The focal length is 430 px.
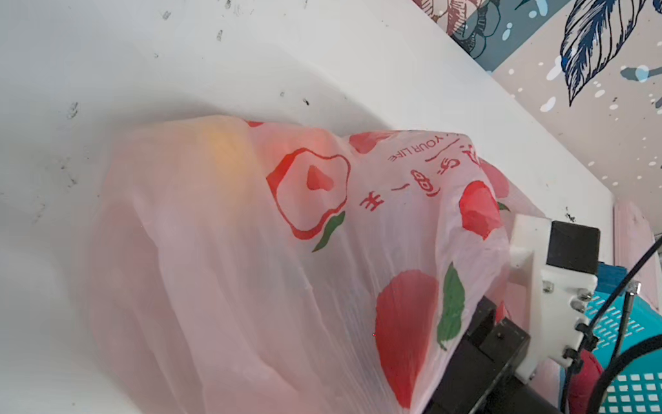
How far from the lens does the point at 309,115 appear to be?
1.307 feet

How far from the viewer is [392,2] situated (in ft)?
1.810

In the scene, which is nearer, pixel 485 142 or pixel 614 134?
pixel 485 142

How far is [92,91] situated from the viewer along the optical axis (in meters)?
0.298

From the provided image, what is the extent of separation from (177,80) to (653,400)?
55.0 centimetres

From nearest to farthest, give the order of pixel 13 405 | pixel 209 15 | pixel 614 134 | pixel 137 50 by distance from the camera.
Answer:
pixel 13 405 < pixel 137 50 < pixel 209 15 < pixel 614 134

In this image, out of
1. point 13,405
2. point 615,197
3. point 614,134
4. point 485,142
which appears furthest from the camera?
point 615,197

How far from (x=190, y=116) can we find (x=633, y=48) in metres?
0.608

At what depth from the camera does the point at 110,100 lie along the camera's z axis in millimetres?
303

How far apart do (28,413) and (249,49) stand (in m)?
0.284

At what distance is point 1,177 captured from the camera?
254 mm

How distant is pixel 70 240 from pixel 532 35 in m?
0.603

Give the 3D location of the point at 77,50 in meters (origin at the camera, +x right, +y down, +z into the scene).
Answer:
(-0.159, -0.092, 0.304)

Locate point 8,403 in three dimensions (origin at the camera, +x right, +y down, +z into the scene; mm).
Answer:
(-149, 87, 219)

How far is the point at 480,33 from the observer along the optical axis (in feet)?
2.027

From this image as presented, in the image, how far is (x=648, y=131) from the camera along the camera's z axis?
681 mm

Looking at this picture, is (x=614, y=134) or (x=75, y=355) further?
(x=614, y=134)

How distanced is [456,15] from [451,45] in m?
0.040

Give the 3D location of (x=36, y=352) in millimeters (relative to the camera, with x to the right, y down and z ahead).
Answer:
(-144, 68, 232)

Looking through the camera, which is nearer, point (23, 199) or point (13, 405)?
point (13, 405)

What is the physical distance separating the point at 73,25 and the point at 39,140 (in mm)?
83

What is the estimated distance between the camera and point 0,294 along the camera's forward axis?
234 mm

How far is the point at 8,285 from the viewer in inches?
9.32
